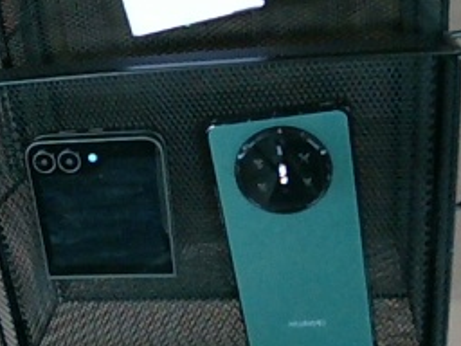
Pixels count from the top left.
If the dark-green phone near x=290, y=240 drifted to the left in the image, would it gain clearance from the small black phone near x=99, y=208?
no
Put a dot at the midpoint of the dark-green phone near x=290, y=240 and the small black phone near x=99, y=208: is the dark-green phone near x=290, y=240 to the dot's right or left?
right
